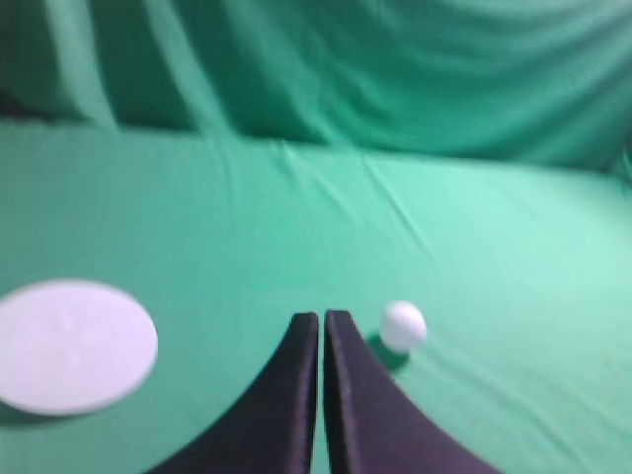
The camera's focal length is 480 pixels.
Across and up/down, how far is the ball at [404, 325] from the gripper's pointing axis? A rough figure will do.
Right: 68 mm; down: 151 mm
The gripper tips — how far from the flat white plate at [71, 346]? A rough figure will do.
293 mm
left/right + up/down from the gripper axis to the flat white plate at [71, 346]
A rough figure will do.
Left: 177 mm; down: 135 mm
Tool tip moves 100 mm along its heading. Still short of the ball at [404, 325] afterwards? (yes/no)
Yes
